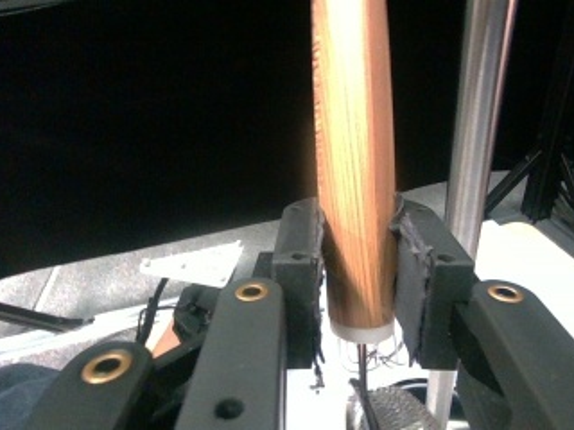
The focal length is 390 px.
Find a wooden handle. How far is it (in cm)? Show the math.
Location: (350, 31)
Edge pixels: (318, 172), (394, 169)
Span in pixels = sqrt((394 - 318)^2 + (172 - 169)^2) = 76 px
Real span: about 1.9 cm
Depth = focal length * real span / span in pixels = 390 * 1.9 / 76 = 9.8 cm
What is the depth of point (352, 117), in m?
0.094
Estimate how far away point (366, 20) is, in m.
0.092
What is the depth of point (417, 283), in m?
0.082
